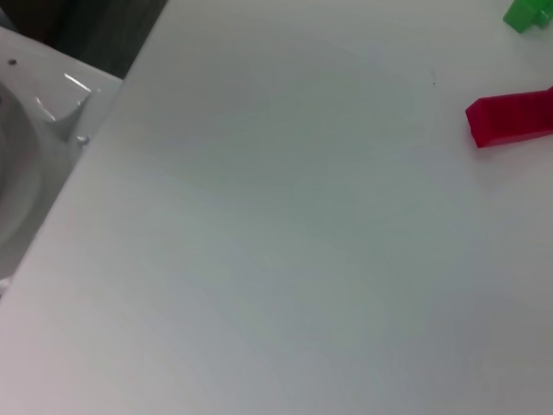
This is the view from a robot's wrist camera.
Operator: Checking: how far is the spot at 491,2 from the red block seen at 537,111 in inches?
Robot: 2.0 in
Operator: Need to know how much deeper the spot at 70,21 is than the spot at 164,33. I need it in inches.
Robot: 30.9 in
Operator: Guess how far the red block seen at 537,111 is from the lens. I need it in inches.
Robot: 8.5 in
Operator: how far away is the spot at 5,412 from the spot at 27,289
I need it in inches.
Robot: 1.6 in
Operator: Tell me the distance between the camera and the spot at 333,318. I need it in inches.
Robot: 8.3 in
